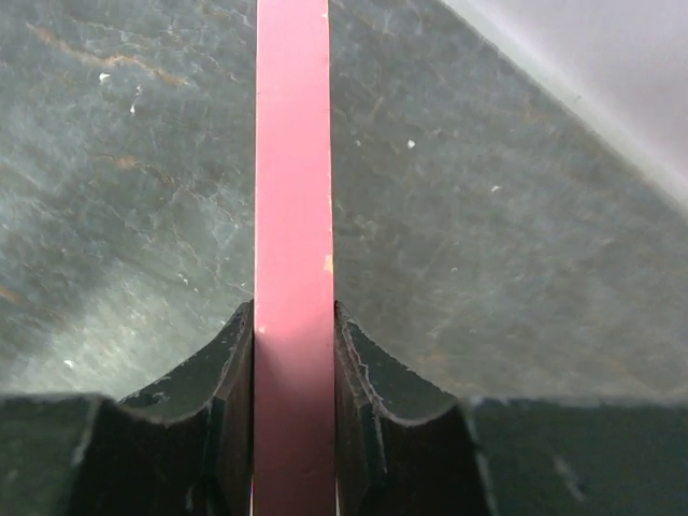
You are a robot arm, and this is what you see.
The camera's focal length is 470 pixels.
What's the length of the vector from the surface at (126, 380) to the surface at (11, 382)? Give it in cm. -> About 10.6 cm apart.
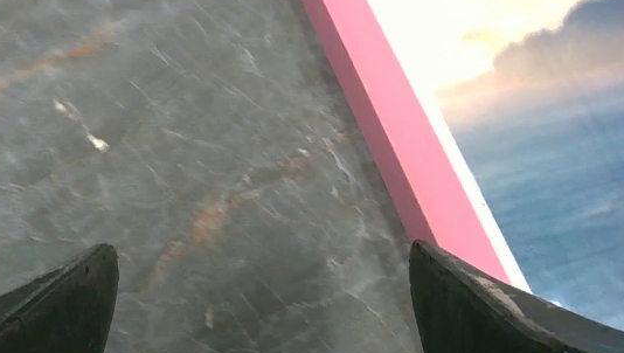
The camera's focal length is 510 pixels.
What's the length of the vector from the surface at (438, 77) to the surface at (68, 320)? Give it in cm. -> About 18.6 cm apart.
